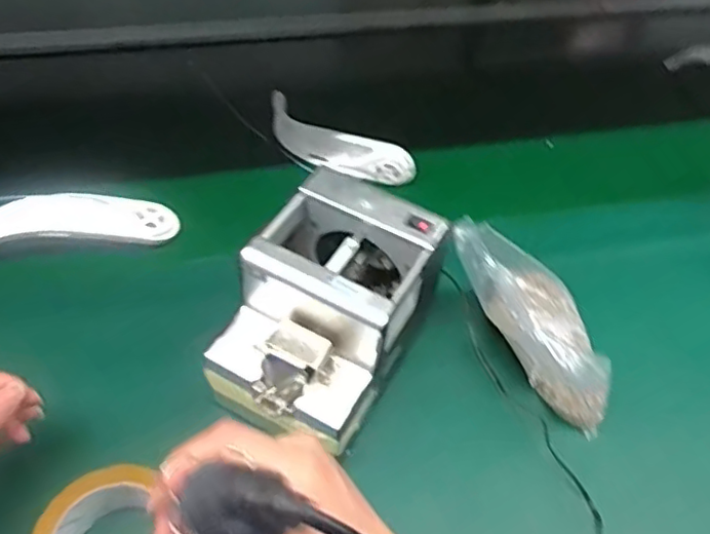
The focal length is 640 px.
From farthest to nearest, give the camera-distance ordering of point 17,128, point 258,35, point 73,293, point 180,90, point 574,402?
1. point 17,128
2. point 180,90
3. point 258,35
4. point 73,293
5. point 574,402

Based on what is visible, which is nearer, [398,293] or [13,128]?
[398,293]

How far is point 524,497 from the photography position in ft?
1.78

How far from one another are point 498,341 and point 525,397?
5.7 centimetres

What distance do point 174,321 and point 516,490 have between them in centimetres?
34.7

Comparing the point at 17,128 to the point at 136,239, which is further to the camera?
the point at 17,128

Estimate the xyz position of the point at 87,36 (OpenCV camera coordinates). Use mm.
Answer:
(-384, -332, 924)

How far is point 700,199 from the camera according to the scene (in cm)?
75.7

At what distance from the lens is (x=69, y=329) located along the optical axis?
2.019 feet

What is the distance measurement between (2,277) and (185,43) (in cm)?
46.6

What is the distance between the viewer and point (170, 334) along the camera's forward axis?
61.4 centimetres

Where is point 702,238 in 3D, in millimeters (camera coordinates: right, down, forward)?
(397, -32, 727)

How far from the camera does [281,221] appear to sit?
1.700ft

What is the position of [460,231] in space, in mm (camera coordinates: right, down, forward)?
(93, -31, 565)

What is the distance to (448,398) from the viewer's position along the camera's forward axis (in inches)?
22.95

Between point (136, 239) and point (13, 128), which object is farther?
point (13, 128)

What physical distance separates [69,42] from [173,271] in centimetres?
46.7

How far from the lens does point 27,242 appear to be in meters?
0.65

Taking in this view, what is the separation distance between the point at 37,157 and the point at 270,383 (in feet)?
4.77

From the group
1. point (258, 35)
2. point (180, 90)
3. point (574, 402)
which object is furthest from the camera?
point (180, 90)

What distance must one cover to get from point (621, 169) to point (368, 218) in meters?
0.42

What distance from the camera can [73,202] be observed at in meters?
0.66

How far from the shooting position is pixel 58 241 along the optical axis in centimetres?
64.8
